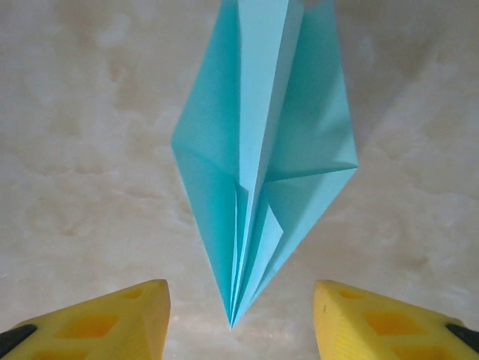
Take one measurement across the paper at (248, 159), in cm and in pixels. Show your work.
Physical size: about 9.7 cm
Opposite edges: (180, 170), (353, 144)
Size in pixels = sqrt((353 - 180)^2 + (170 - 144)^2) = 175 px
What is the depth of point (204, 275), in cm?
19.9
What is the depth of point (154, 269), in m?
0.200
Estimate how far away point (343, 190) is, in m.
0.189
